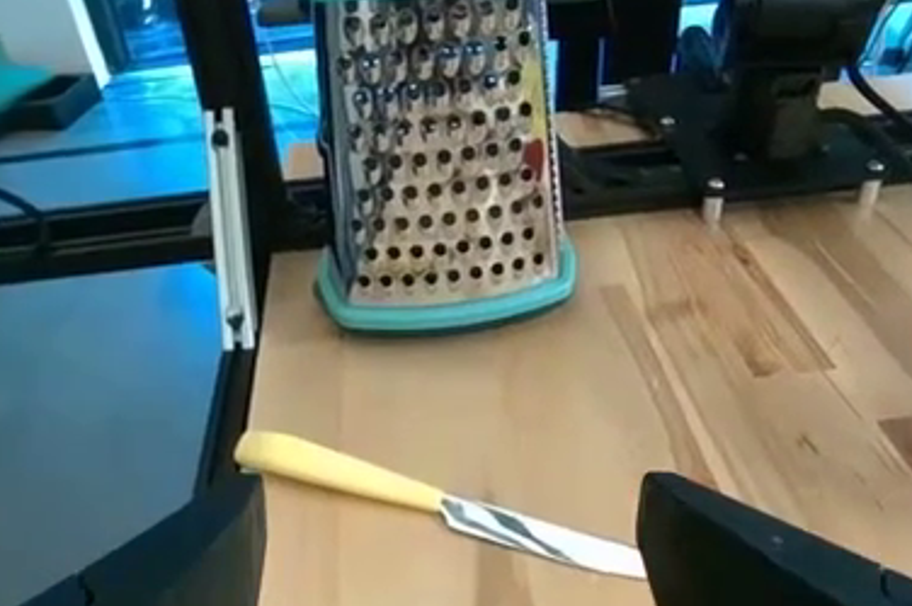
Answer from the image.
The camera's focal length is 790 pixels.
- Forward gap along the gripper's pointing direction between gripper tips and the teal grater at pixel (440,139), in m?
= 0.317
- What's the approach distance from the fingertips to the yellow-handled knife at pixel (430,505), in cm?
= 22.4
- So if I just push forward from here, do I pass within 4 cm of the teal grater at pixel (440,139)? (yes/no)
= Yes
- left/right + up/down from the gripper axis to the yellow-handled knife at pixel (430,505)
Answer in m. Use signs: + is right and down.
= 0.007, 0.133
